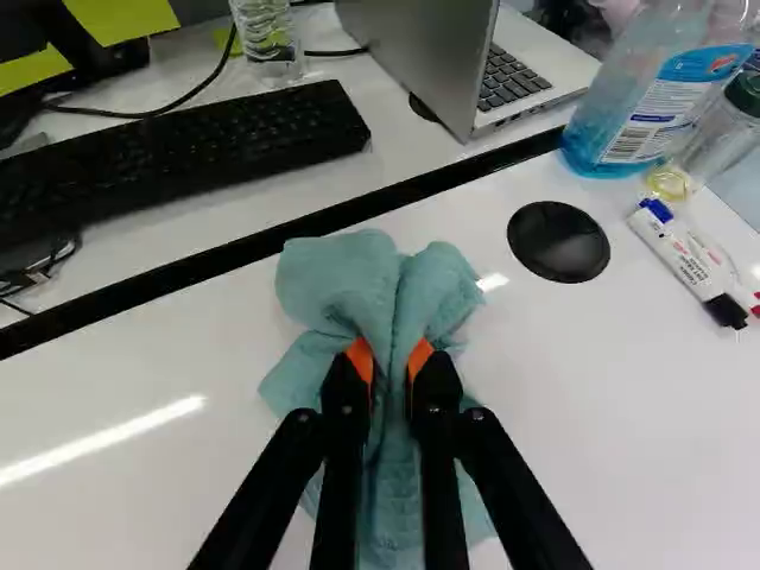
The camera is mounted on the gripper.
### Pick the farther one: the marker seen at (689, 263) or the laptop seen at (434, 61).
Looks like the laptop.

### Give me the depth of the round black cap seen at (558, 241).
Roughly 25.5cm from the viewpoint.

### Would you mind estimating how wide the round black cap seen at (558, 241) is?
I'd estimate 9.3cm.

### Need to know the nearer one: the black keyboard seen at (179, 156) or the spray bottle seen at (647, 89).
The spray bottle, by the look of it.

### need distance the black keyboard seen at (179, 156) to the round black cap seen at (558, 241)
About 35.8cm apart.

